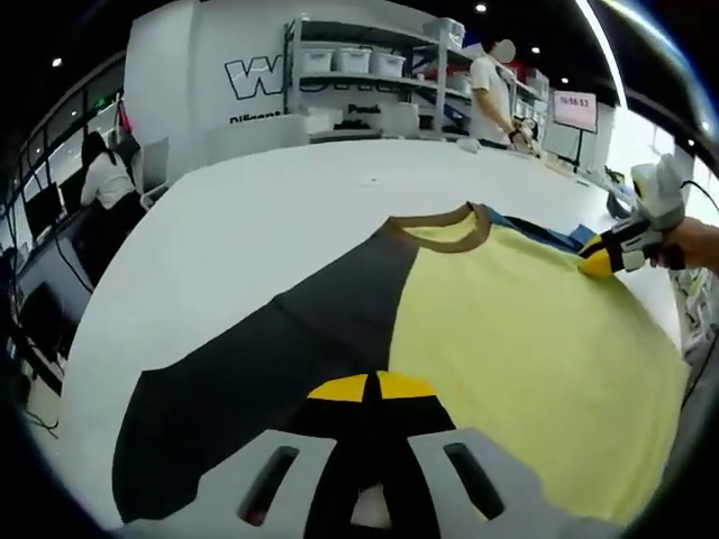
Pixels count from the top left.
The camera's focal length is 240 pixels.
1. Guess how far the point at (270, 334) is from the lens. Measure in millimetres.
Maybe 144 millimetres.
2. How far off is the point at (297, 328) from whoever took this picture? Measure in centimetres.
It's 14.9 centimetres away.
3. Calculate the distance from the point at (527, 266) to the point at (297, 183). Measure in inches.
The distance is about 15.1 inches.
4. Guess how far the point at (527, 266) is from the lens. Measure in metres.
0.205 metres from the camera.
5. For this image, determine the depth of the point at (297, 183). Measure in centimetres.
40.3 centimetres.
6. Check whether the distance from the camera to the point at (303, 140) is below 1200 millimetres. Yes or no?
yes
